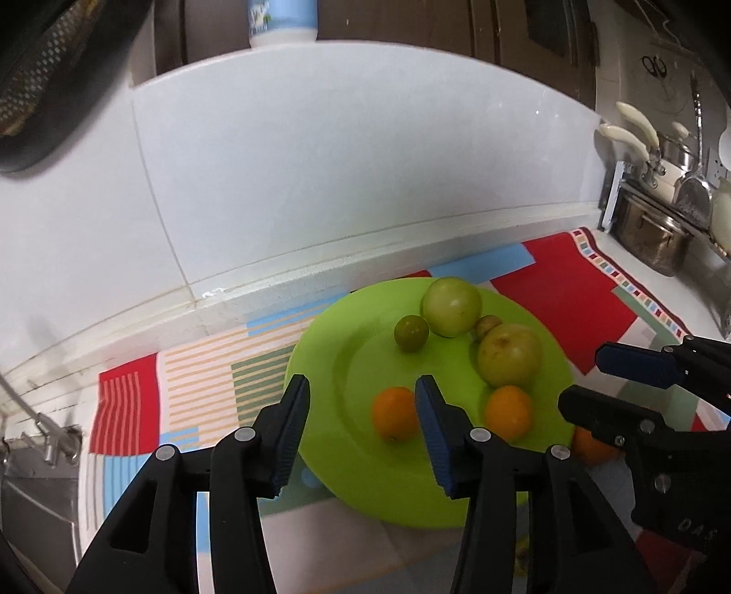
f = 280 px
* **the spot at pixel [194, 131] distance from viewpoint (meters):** 0.149
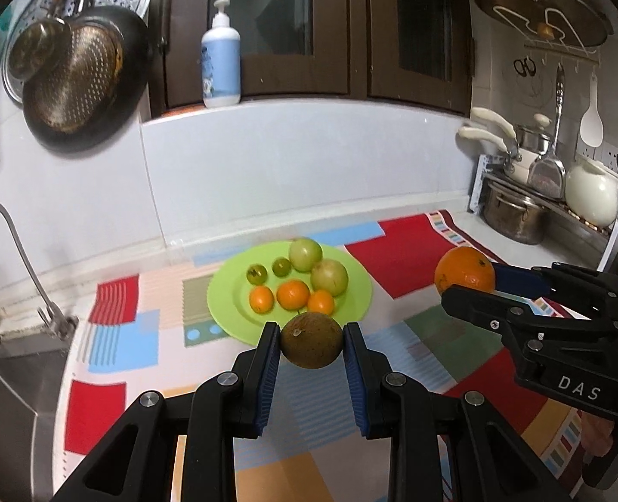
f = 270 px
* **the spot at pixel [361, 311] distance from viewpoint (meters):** 0.303
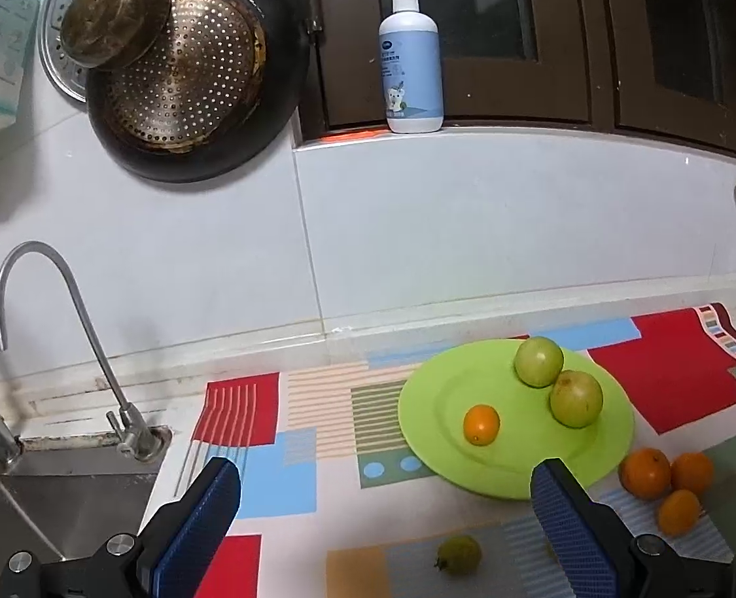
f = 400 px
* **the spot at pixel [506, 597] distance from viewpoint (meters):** 0.188
